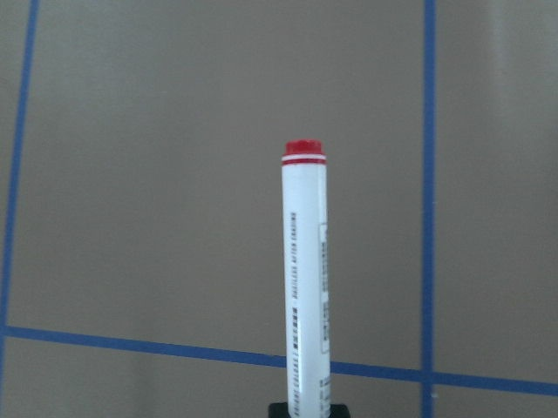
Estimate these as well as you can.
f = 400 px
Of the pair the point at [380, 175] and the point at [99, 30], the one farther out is the point at [99, 30].
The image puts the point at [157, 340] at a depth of 38.7 centimetres.
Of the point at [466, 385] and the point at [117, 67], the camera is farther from the point at [117, 67].
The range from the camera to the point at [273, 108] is 38.3 centimetres.
